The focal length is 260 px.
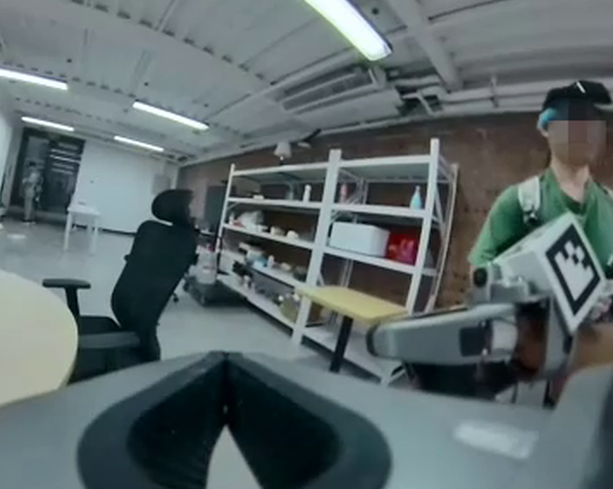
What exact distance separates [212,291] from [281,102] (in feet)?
8.039

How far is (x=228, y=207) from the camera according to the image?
387.3 centimetres

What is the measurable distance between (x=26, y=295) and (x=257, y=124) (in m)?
4.259

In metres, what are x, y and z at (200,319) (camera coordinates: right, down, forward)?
(-1.016, 0.773, 2.406)

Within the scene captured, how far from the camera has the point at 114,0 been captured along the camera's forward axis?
1.235 meters

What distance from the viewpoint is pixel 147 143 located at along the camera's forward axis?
4.394 meters

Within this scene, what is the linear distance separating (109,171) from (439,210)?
5.613 meters

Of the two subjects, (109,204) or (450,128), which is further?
(109,204)

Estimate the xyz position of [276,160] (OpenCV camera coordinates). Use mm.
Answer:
(-435, -1322, 4011)

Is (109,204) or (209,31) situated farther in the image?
(109,204)

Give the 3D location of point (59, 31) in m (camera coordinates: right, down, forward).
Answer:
(-2.375, -2.291, 1.365)

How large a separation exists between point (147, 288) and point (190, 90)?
325.9cm

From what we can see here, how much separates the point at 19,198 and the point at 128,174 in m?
2.560

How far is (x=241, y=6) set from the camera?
1568 mm

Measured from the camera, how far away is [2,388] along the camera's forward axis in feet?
0.646

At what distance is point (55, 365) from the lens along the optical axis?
0.310 m

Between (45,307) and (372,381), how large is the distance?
224.9cm

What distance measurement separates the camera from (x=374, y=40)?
148.5 centimetres

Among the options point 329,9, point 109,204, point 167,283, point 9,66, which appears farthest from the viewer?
point 109,204

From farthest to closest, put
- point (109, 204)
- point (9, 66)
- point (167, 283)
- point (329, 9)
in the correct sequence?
point (109, 204) → point (9, 66) → point (329, 9) → point (167, 283)

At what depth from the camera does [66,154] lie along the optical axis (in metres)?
3.595

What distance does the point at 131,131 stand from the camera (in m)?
4.169
